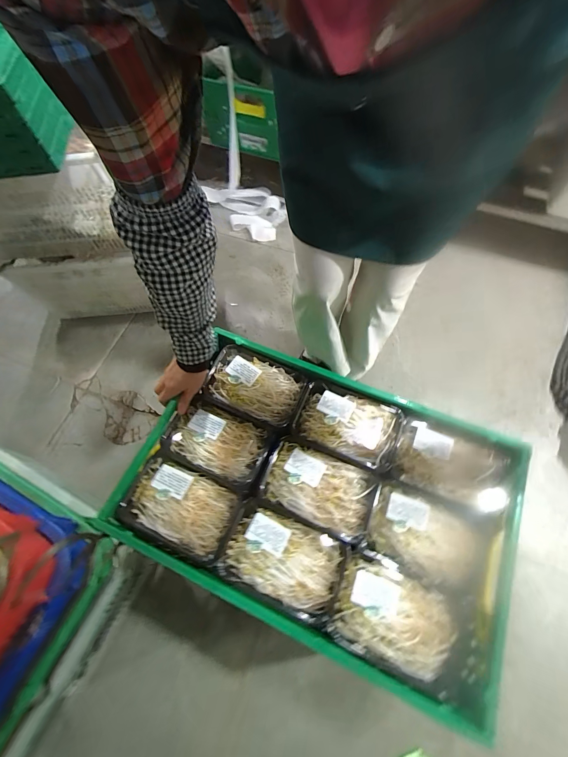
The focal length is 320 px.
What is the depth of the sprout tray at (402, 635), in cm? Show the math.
Edge pixels: (338, 587), (472, 666)
Real size ≈ 22.1 cm
Size in pixels = √((472 − 338)² + (666 − 587)²) = 156 px
Distance from the camera = focal length × real size ÷ size in pixels = 320 × 22.1 ÷ 156 = 45.3 cm
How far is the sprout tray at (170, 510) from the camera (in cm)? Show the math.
Edge pixels: (131, 486), (226, 534)
Real size ≈ 17.6 cm
Size in pixels = √((226 − 131)² + (534 − 486)²) = 106 px
Distance from the camera = focal length × real size ÷ size in pixels = 320 × 17.6 ÷ 106 = 53.1 cm
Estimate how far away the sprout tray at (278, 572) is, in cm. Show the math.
Edge pixels: (230, 535), (336, 589)
Real size ≈ 18.4 cm
Size in pixels = √((336 − 230)² + (589 − 535)²) = 119 px
Distance from the camera = focal length × real size ÷ size in pixels = 320 × 18.4 ÷ 119 = 49.5 cm
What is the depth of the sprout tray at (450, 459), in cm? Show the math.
Edge pixels: (395, 450), (508, 493)
Real size ≈ 20.3 cm
Size in pixels = √((508 − 395)² + (493 − 450)²) = 121 px
Distance from the camera = focal length × real size ÷ size in pixels = 320 × 20.3 ÷ 121 = 53.7 cm
